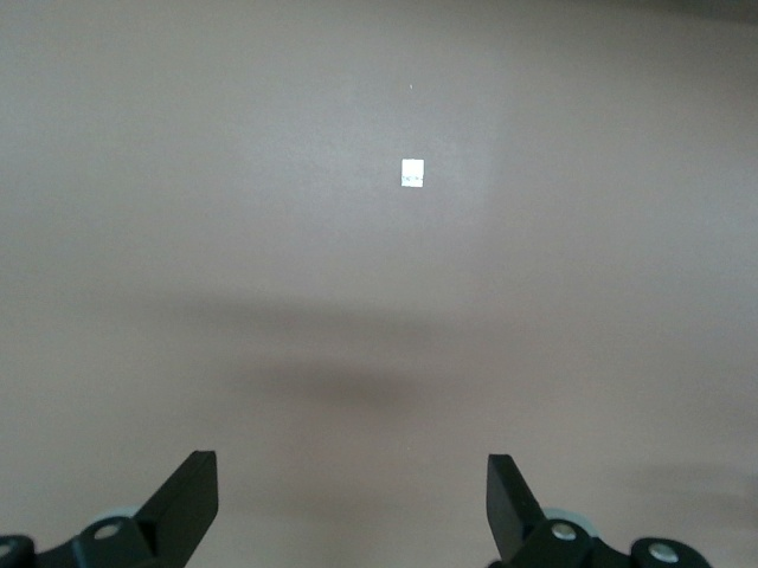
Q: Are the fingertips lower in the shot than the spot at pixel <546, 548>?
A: no
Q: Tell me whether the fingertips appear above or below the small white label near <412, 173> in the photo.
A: below
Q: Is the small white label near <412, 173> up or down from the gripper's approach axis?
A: up
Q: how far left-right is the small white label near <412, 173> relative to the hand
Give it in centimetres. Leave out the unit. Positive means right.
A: 4.4
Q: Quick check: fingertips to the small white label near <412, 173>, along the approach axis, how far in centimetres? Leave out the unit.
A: 37.3
